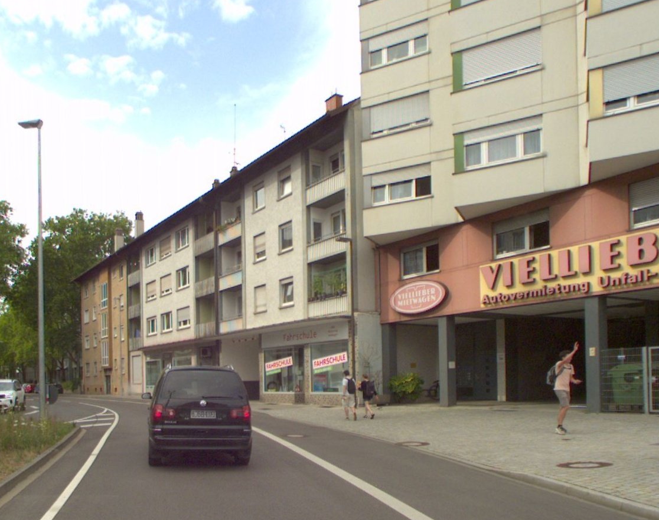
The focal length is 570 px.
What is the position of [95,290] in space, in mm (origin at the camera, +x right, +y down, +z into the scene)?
(-24346, 2709, 56756)

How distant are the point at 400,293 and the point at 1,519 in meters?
21.1

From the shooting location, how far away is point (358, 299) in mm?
25753

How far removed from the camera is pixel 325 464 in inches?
376

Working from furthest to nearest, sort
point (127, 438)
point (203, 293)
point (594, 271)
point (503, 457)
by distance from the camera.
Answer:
point (203, 293), point (594, 271), point (127, 438), point (503, 457)

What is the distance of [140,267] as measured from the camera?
46685 mm

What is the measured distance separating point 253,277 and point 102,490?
2590 centimetres

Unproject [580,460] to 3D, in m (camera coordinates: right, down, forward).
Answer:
(4.22, 3.43, 10.32)

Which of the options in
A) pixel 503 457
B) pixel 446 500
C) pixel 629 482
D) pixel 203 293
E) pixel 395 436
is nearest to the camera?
pixel 446 500

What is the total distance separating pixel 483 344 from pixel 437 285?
26.7 ft

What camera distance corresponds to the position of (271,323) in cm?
2825

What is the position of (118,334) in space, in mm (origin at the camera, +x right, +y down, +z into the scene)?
(-19478, 6432, 50177)

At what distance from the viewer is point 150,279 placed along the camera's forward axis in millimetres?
44913

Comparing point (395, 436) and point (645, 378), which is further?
point (645, 378)

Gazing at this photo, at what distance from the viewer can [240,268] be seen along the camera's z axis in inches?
1324

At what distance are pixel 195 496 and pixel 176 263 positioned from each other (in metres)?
36.0

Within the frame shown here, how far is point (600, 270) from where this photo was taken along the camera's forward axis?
759 inches

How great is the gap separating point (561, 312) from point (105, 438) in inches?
741

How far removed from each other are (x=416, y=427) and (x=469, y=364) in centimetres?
1119

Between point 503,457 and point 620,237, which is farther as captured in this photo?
point 620,237

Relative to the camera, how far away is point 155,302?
43.8 m

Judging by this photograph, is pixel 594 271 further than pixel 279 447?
Yes

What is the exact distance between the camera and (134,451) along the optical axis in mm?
10204
